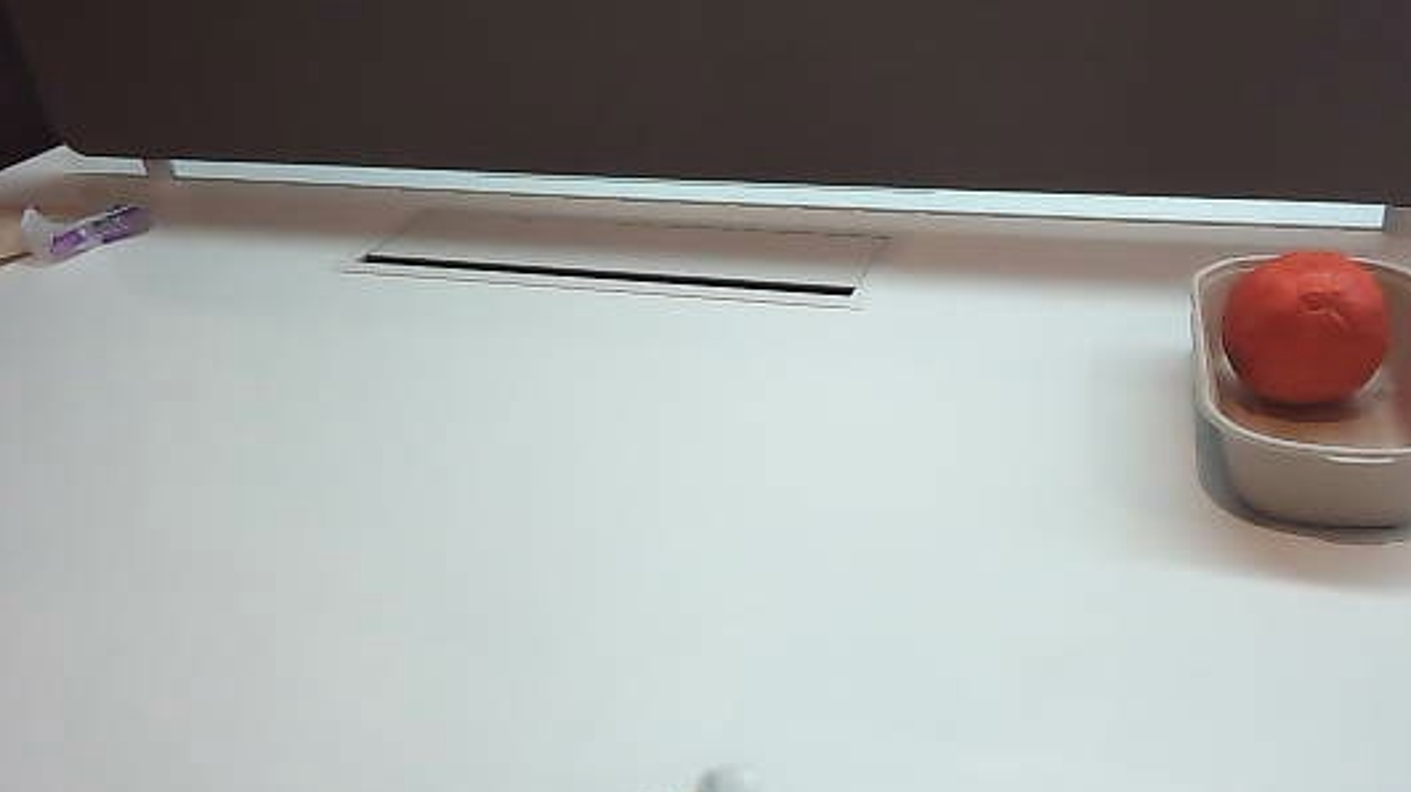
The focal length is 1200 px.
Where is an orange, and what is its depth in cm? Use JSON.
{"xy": [1308, 312], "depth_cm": 54.8}
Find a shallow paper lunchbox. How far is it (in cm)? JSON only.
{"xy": [1367, 458], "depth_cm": 47.3}
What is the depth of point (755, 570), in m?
0.517
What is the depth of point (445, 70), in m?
0.901
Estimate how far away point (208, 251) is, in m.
0.911
